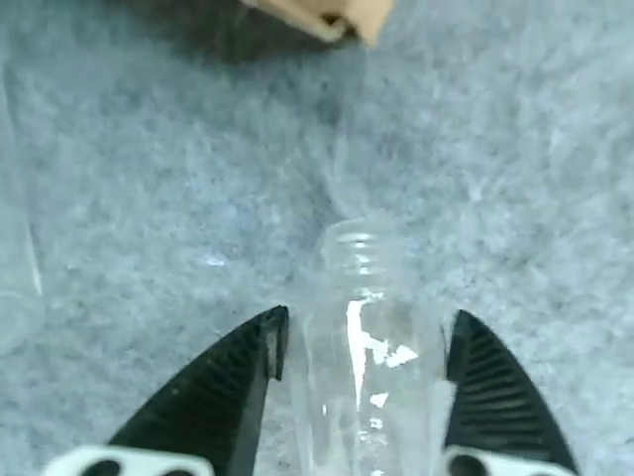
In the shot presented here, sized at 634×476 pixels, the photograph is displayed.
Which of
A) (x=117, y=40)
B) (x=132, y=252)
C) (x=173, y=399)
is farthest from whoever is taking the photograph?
(x=132, y=252)

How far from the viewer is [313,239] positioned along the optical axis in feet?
0.416

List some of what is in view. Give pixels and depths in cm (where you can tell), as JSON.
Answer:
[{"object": "cardboard box", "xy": [337, 15], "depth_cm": 6.9}, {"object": "uncapped bottle", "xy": [369, 377]}]

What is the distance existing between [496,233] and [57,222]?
0.123m

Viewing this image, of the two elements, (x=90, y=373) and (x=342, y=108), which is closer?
(x=342, y=108)

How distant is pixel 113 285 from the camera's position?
0.134 meters

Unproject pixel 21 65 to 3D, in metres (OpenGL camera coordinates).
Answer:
(-0.077, 0.043, -0.112)

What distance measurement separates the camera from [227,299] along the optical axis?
5.32 inches

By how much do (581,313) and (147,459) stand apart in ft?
0.400

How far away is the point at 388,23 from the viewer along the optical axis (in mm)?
105

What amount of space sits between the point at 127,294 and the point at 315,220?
0.203 feet

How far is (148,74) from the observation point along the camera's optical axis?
112 millimetres

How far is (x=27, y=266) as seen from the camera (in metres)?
0.132

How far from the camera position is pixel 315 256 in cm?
12.9

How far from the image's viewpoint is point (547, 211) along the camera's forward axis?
0.122 m

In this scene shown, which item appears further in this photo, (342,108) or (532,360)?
(532,360)

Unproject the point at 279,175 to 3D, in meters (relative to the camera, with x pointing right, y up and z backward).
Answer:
(-0.013, 0.017, -0.120)

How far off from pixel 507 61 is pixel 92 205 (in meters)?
0.115
